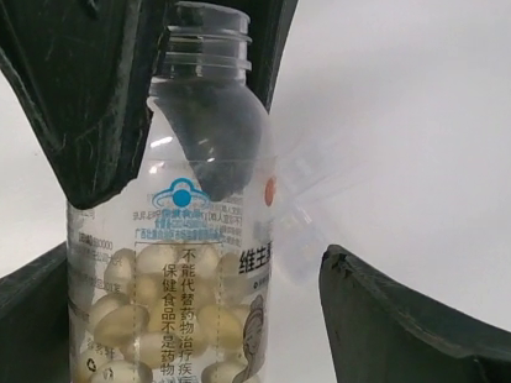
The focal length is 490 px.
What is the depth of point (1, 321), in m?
0.09
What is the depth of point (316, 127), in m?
0.42
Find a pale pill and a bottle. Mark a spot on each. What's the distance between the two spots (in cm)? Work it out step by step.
Pale pill: at (121, 379), depth ≈ 10.3 cm
Bottle: at (170, 257), depth ≈ 9.9 cm
Offset in the image plane ≈ 2.9 cm
Depth offset = 10.3 − 9.9 = 0.4 cm
Straight-line distance = √(offset in the image plane² + depth offset²) = √(2.9² + 0.4²) = 2.9 cm
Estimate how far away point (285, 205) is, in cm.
40.1
